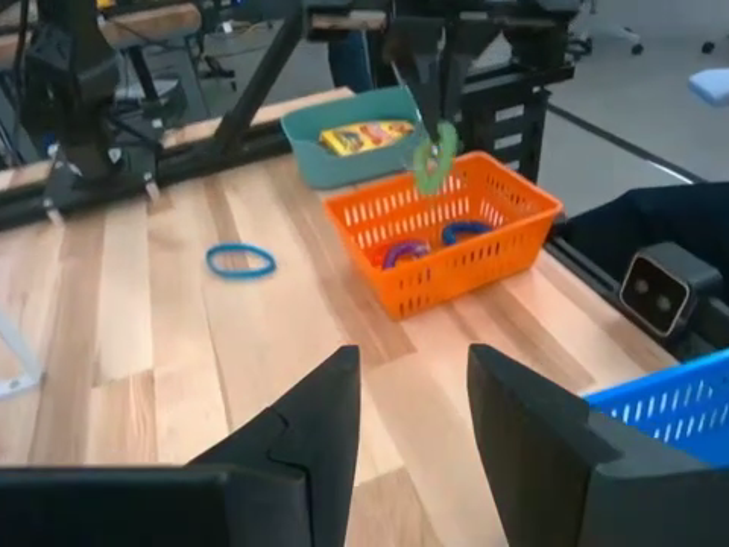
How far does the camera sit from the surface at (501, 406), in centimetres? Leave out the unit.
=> 8.4
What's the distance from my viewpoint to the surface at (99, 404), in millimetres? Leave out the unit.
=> 336
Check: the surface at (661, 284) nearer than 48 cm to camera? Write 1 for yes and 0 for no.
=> 1
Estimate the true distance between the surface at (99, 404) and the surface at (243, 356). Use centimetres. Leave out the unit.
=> 10.1
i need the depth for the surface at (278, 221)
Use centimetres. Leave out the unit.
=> 49.7
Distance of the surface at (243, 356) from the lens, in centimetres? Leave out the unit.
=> 35.5
